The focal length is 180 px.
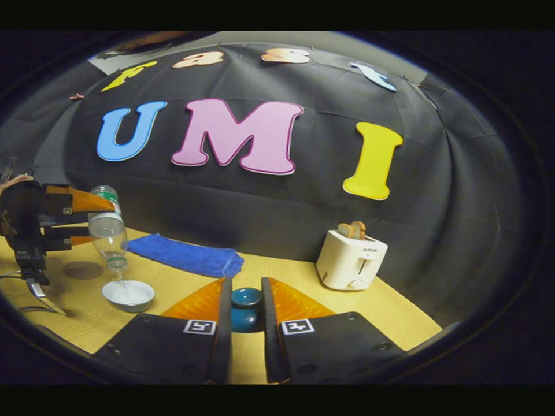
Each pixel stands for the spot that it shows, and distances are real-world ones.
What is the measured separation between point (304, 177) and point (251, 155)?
166 millimetres

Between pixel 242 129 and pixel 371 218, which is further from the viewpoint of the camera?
pixel 371 218

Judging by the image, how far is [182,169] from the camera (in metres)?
0.46

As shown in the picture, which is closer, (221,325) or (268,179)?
(221,325)

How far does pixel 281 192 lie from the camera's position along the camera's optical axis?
498 millimetres

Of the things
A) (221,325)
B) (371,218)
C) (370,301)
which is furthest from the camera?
(371,218)

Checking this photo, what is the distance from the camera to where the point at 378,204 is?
526 mm

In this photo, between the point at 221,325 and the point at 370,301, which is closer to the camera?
the point at 221,325

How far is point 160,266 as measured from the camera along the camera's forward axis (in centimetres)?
32.0

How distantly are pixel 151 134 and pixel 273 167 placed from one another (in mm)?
437

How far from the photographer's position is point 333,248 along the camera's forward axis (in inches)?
16.64

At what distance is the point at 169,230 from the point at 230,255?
24.5 cm

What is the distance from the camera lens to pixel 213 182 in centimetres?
48.0

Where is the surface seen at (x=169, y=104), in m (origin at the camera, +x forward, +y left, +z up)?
(0.404, 0.343, 0.431)

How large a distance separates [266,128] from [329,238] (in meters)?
0.40

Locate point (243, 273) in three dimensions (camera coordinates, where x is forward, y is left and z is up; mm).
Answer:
(396, 78, -180)

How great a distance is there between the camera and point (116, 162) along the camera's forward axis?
1.389ft

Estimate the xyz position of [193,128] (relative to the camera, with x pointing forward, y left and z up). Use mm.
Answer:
(435, 240, 286)

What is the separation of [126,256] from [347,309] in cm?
54.5

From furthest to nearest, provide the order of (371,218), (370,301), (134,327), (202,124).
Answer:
1. (371,218)
2. (202,124)
3. (370,301)
4. (134,327)

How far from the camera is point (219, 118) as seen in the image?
0.44m

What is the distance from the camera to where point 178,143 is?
44.2 cm

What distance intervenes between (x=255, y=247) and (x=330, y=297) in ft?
0.97
